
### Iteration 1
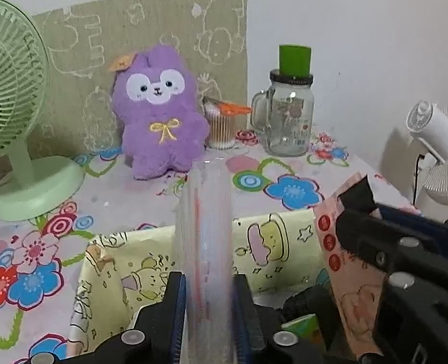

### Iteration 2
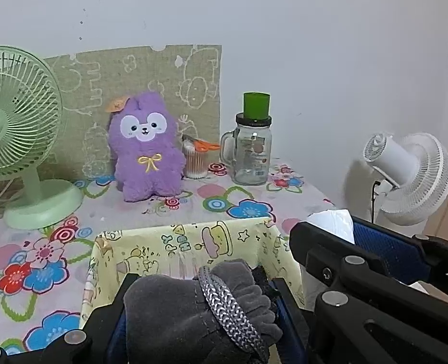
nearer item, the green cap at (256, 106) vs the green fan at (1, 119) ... the green fan
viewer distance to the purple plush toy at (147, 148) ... 21 inches
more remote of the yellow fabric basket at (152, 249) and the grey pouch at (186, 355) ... the yellow fabric basket
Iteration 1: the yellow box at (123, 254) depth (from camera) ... 8 inches
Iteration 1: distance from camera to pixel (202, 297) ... 4 inches
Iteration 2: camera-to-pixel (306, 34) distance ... 26 inches
